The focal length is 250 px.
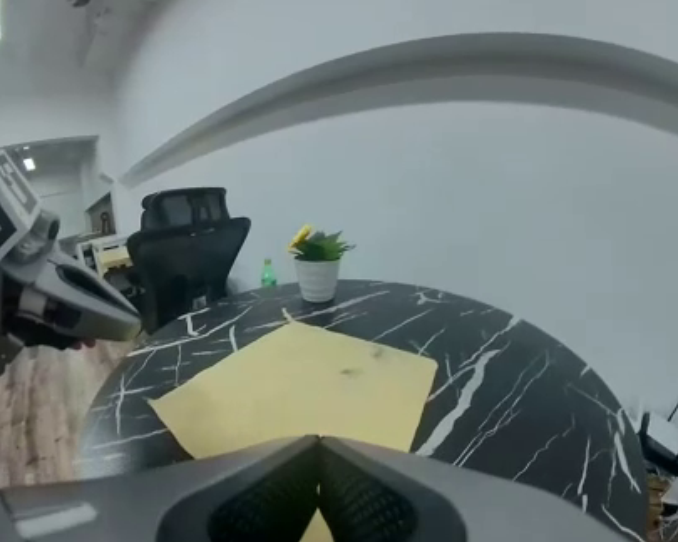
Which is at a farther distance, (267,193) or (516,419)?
(267,193)

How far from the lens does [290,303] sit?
559 millimetres

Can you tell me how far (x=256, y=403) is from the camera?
0.26 meters

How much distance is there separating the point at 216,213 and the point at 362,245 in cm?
61.0

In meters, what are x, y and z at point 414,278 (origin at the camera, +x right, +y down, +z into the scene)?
(0.295, 0.026, 0.977)

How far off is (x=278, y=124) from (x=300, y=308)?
1.08 metres

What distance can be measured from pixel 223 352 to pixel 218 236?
2.384 feet

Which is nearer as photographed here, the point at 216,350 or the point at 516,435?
the point at 516,435

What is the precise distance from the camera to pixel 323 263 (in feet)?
1.74

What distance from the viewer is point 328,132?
105.2cm

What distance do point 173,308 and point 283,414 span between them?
105.1 centimetres

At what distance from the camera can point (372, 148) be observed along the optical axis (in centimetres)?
96.2

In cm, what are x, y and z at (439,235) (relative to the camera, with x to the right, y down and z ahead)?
(36.0, -13.5, 89.1)

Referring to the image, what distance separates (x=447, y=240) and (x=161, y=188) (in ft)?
8.46

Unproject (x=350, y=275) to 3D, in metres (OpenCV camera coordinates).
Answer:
(0.054, 0.018, 1.150)

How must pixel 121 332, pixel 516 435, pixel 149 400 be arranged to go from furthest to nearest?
pixel 149 400 → pixel 516 435 → pixel 121 332

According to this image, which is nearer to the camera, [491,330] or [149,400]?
[149,400]

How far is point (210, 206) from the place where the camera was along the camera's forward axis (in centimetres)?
90.9

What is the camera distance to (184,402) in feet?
0.81

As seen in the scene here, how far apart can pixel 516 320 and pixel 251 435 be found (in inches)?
22.48

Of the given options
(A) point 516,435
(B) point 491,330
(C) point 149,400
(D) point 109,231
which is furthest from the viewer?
(D) point 109,231

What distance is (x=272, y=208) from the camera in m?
1.35

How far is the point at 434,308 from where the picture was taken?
21.82 inches
